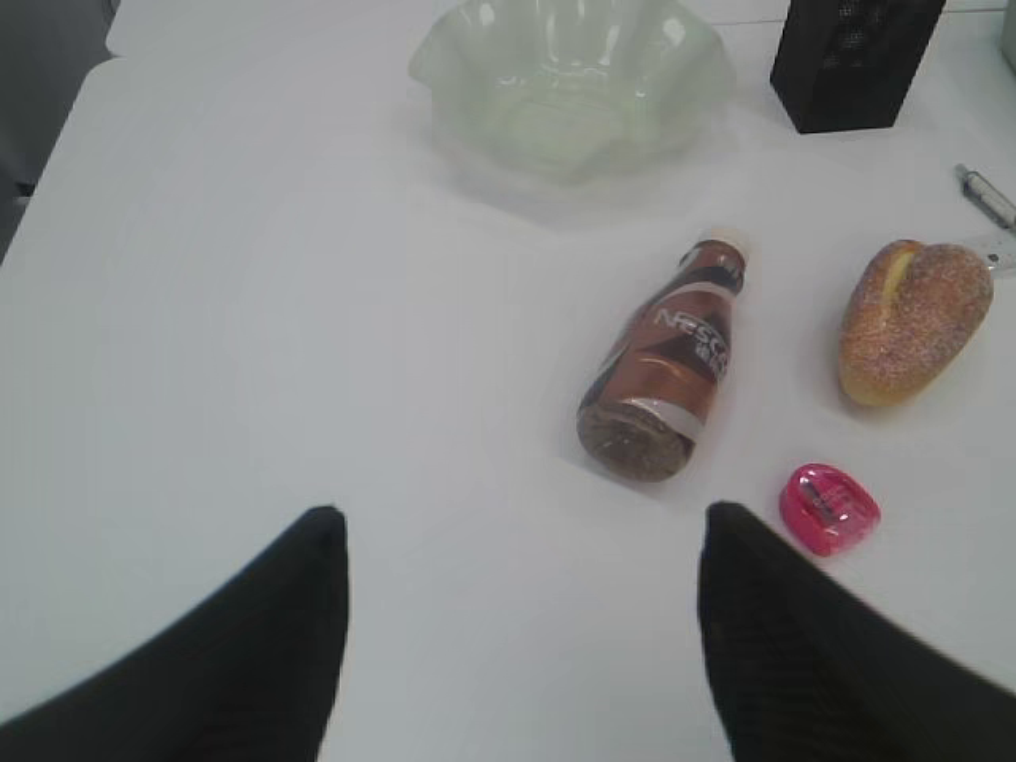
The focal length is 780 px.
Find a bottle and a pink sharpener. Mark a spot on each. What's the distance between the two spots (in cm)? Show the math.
Bottle: at (643, 411), depth ≈ 35.2 cm
Pink sharpener: at (827, 508), depth ≈ 36.8 cm
Offset across the image ≈ 10.0 cm
Depth offset = 36.8 − 35.2 = 1.6 cm
Distance = √(offset across the image² + depth offset²) = √(10.0² + 1.6²) = 10.1 cm
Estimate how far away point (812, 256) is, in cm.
49.3
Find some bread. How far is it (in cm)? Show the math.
Pixel: (923, 297)
Opposite edges: (854, 399), (956, 246)
Size in pixels = √((956 − 854)² + (399 − 246)²) = 184 px
Actual size ≈ 9.6 cm
Depth = focal length × actual size / size in pixels = 780 × 9.6 / 184 = 40.7 cm
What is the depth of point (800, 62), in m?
0.556
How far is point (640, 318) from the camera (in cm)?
39.8
